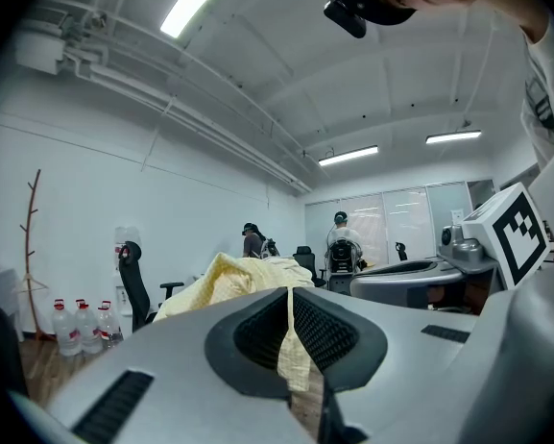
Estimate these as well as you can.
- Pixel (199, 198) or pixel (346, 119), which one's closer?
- pixel (199, 198)
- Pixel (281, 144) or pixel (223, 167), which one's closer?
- pixel (223, 167)
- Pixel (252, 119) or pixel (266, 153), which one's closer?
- pixel (252, 119)
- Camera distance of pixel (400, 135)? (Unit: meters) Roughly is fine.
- 2.3 m
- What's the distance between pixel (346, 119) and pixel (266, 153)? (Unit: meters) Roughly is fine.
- 1.9 m
